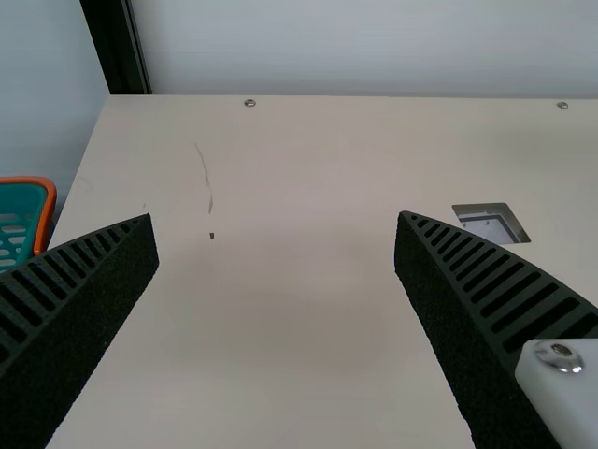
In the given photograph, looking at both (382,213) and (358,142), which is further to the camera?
(358,142)

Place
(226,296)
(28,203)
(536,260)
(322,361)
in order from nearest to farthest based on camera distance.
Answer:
(322,361), (226,296), (536,260), (28,203)

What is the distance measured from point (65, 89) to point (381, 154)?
0.412m

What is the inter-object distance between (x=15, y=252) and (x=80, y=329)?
1.567ft

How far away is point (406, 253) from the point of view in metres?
0.118

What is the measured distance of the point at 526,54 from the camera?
511 mm

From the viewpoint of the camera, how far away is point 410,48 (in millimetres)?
485

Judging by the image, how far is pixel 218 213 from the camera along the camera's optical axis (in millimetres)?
328

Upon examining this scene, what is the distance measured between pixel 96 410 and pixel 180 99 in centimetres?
34.6

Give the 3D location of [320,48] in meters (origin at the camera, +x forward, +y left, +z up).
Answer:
(0.472, -0.028, 0.222)

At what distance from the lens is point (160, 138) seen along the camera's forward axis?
1.281 ft

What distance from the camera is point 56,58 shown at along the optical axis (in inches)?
17.32

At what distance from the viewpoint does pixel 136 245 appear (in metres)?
0.116

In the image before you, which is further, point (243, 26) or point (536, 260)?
point (243, 26)

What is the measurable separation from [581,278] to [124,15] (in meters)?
0.513

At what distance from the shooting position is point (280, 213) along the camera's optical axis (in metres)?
0.334

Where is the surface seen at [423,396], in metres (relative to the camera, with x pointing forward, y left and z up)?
(0.240, -0.083, -0.117)

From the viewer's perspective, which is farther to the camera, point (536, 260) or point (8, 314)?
point (536, 260)

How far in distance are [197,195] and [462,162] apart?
29.0cm

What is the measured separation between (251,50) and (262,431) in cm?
42.4

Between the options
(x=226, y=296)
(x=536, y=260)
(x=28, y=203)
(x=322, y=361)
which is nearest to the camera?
(x=322, y=361)

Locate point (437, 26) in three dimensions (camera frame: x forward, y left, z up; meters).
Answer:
(0.469, -0.180, 0.249)

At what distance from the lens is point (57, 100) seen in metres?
0.480
